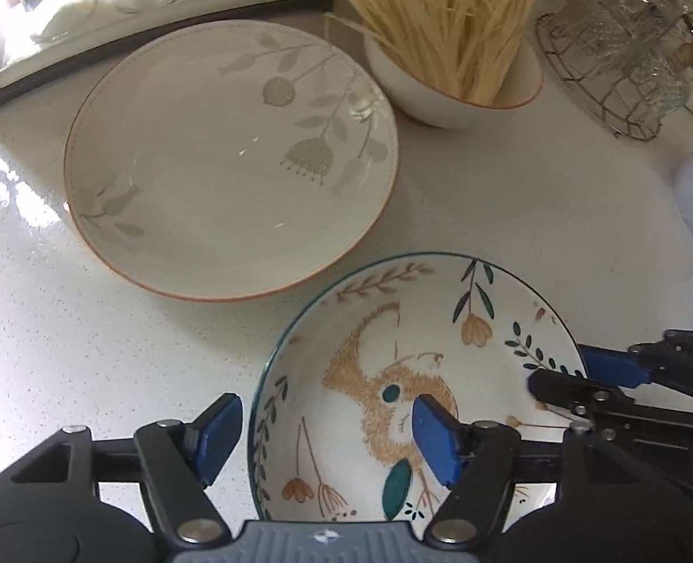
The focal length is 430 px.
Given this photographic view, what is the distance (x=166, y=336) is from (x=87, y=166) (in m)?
0.105

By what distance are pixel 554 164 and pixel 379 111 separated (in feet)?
0.512

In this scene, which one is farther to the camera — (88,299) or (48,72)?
(48,72)

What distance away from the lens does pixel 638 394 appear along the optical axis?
0.860 feet

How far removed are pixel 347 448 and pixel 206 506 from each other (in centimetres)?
14.8

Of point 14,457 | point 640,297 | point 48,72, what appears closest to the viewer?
point 14,457

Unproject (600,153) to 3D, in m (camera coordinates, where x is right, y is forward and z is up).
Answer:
(0.222, 0.318, 0.114)

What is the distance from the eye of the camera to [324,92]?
0.830 ft

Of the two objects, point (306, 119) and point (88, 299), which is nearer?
point (88, 299)

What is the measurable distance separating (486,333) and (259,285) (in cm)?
11.8

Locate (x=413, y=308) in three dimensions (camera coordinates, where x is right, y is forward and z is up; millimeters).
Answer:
(32, 208, -13)

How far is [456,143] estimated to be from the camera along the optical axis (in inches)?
11.14

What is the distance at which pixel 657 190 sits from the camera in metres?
0.328

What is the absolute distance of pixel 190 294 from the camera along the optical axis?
184mm

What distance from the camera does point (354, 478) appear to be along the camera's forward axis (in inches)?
7.83

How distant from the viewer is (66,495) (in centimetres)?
5.7

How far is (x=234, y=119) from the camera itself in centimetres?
24.7

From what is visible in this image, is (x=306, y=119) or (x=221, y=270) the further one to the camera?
(x=306, y=119)

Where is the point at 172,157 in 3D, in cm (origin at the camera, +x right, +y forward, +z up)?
(-10.2, 23.3, 7.5)

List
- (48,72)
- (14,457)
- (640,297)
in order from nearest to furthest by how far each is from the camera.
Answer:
(14,457)
(48,72)
(640,297)

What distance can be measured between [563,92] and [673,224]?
162 mm

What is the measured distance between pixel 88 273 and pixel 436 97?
0.214 m

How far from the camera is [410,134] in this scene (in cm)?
27.7
